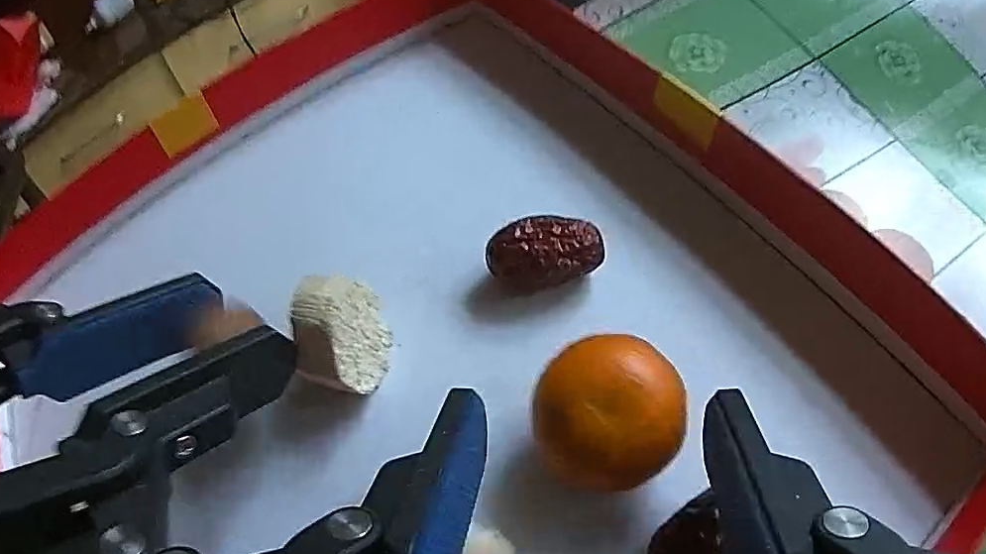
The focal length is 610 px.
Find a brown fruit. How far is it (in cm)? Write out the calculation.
Position in the image: (532, 253)
Edges: (486, 252), (603, 252)
Apparent span = 603 - 486 = 117 px
Real span ≈ 3.1 cm
Depth = focal length * real span / apparent span = 610 * 3.1 / 117 = 16.2 cm
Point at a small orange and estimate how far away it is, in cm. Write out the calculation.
Position in the image: (609, 418)
Edges: (609, 334), (609, 491)
Apparent span = 491 - 334 = 157 px
Real span ≈ 3.1 cm
Depth = focal length * real span / apparent span = 610 * 3.1 / 157 = 12.0 cm
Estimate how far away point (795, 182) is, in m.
0.158
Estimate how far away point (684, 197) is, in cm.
18.4
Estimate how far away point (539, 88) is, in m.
0.217
